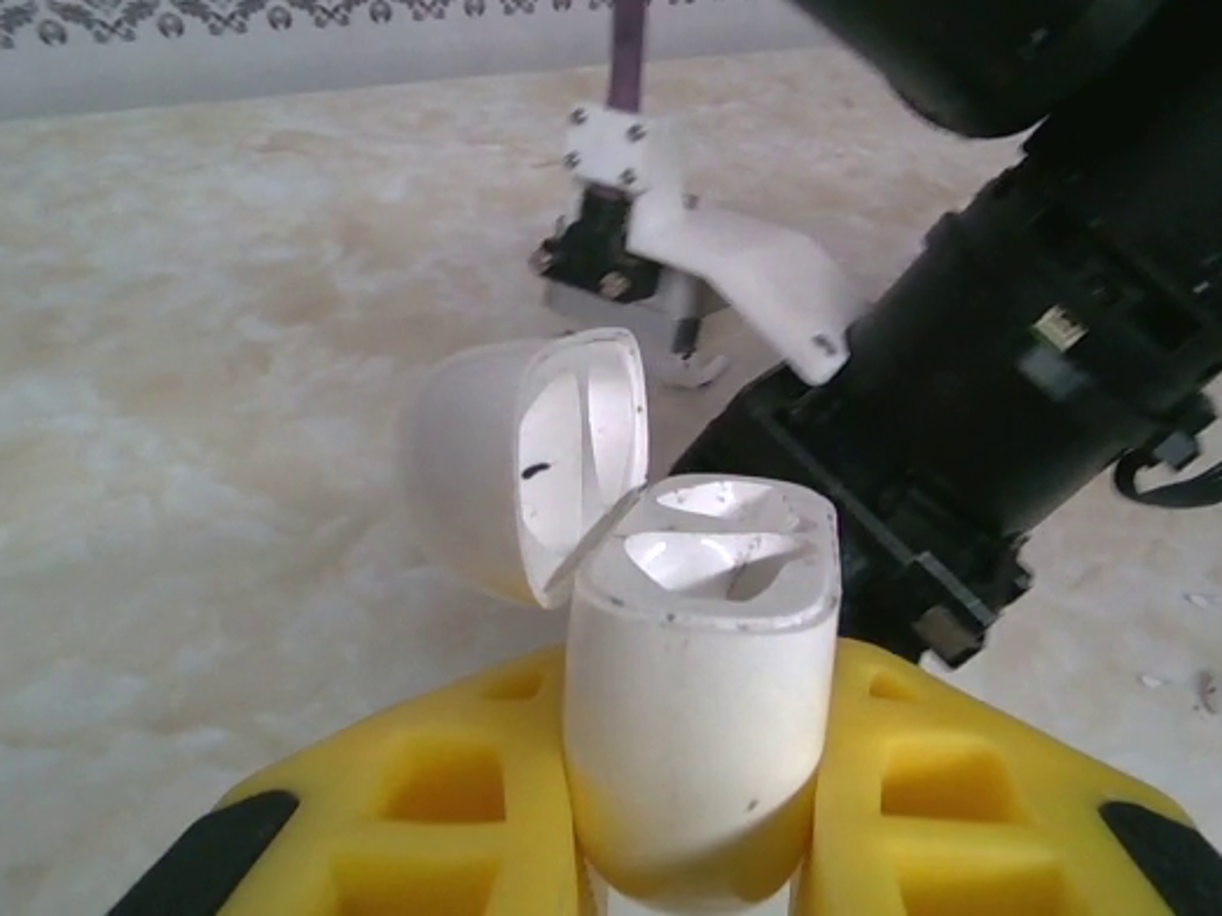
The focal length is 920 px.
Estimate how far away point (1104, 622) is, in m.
0.366
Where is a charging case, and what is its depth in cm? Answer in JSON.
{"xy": [704, 695], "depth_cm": 6.2}
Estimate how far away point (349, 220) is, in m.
0.489
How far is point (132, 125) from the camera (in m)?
0.528
